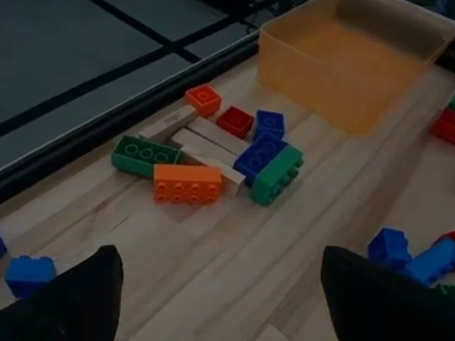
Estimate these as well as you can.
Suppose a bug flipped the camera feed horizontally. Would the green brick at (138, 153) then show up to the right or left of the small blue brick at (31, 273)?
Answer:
left
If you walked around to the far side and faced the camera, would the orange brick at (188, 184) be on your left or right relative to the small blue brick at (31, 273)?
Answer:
left
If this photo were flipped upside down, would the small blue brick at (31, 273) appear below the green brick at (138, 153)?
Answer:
no
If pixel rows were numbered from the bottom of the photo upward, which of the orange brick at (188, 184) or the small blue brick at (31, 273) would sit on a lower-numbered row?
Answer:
the small blue brick
